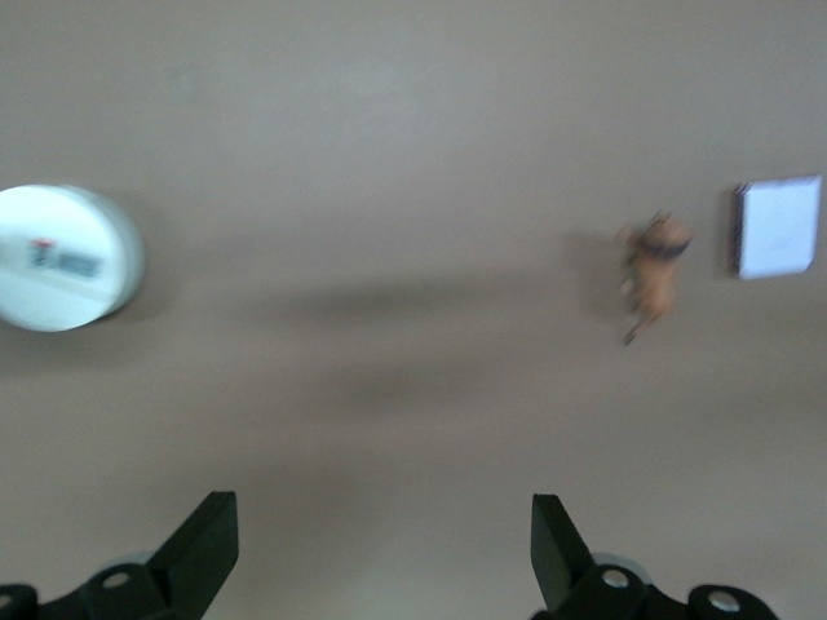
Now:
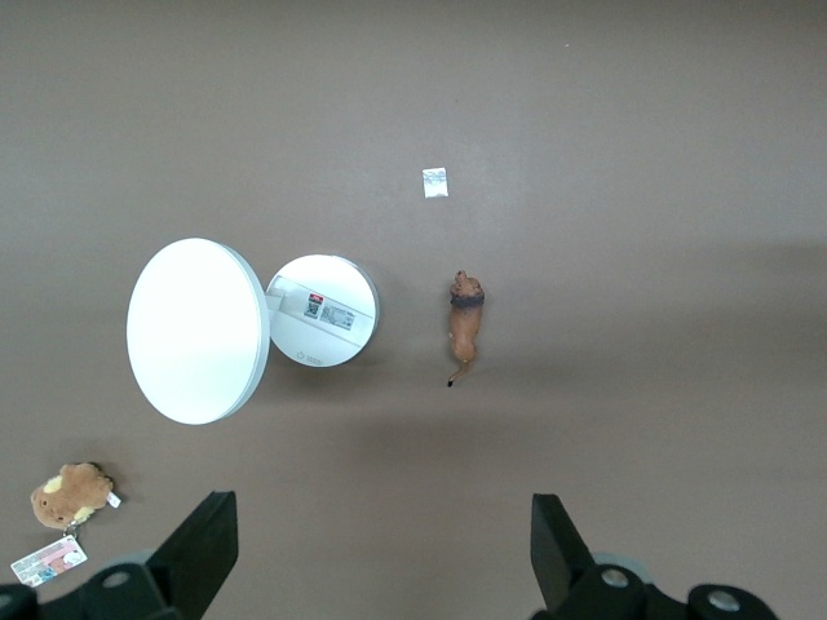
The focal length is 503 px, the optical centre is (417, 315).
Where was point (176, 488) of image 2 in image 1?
out of view
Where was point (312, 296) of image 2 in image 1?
[33, 242]
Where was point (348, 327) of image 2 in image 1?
[88, 278]
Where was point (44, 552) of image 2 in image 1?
out of view
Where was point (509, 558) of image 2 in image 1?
[336, 521]
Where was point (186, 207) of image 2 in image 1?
out of view
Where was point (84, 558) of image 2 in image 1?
out of view
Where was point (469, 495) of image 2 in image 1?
[281, 459]
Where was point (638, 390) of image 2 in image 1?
[461, 327]
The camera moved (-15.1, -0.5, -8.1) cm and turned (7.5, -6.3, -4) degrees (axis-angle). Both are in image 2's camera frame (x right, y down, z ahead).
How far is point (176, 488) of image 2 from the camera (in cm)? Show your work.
Match in image 1: out of view, so can't triangulate
Depth ≈ 57.8 cm
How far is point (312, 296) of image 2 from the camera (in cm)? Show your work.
Match in image 1: (33, 242)
Lens distortion: small
Without the rotation = (33, 242) rotated by (-7.5, 6.3, 4) degrees = (121, 289)
Disparity in x = 121 - 312 = -191 px
Pixels from centre = 121 - 417 = -296 px
Depth = (focal length × move right - pixels from centre × move ahead) / disparity = (503 × (-15.1) - (-296) × (-8.1)) / (-191) = (-7595.3 - 2397.6) / (-191) = -9992.9 / (-191) = 52.3 cm
